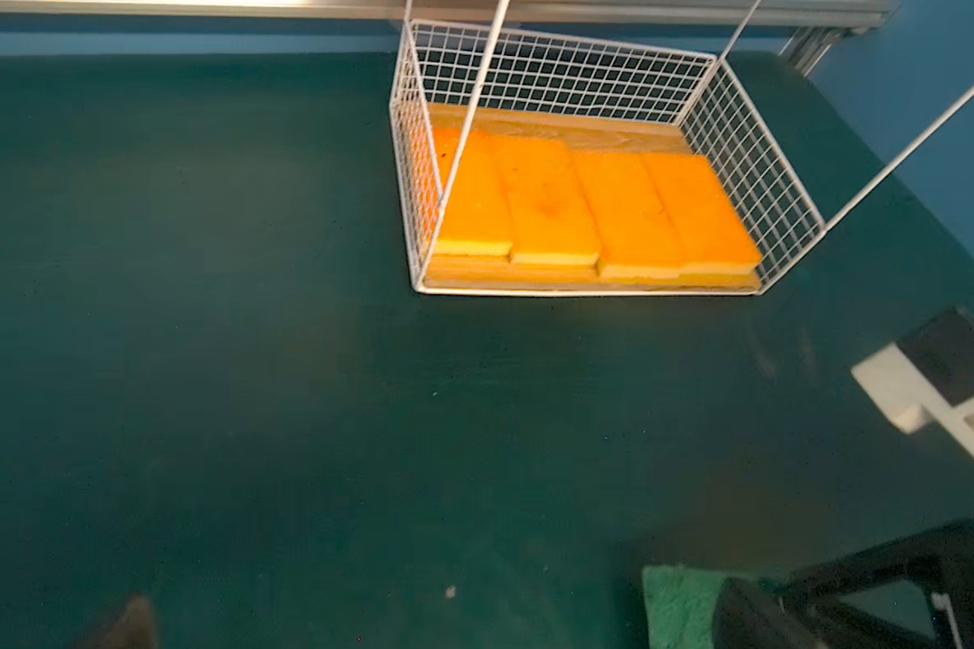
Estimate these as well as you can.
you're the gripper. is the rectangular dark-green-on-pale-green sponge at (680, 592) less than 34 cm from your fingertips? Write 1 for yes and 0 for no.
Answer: 1
